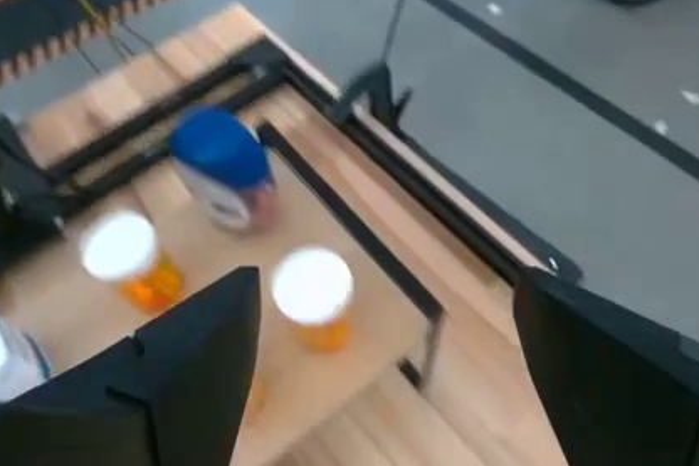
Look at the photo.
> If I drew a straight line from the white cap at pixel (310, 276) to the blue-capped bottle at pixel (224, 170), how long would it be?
roughly 3.4 inches
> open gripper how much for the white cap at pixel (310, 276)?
roughly 1.8 inches
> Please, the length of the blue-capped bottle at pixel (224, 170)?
roughly 3.8 inches
